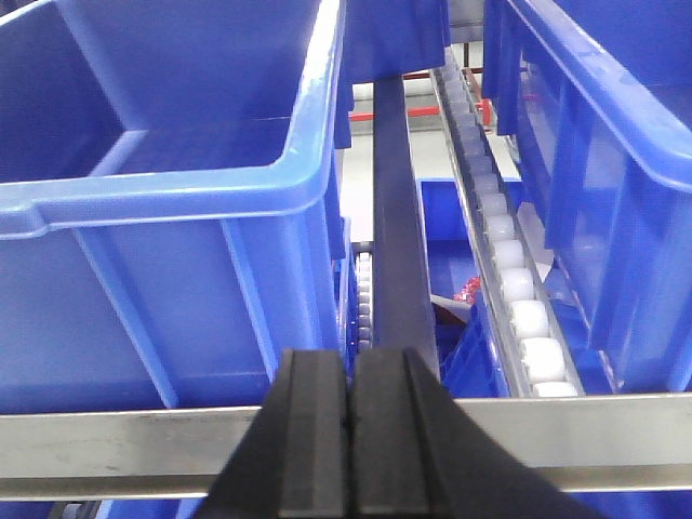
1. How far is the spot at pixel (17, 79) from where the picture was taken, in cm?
53.0cm
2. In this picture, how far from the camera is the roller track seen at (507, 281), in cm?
41.2cm
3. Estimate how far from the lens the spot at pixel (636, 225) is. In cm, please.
26.4cm
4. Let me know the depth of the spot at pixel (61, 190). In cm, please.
22.6cm
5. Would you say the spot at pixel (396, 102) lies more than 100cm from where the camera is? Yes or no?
No
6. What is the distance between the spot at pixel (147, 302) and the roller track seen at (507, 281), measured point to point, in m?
0.264m
